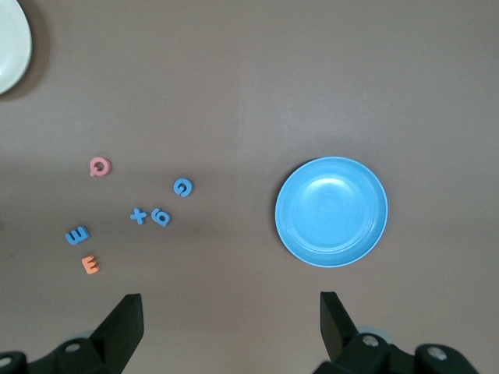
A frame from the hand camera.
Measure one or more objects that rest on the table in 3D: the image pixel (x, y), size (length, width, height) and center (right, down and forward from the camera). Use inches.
blue plate: [330, 211]; [7.6, 7.5, 0.8]; [5.7, 1.8, 21.3] in

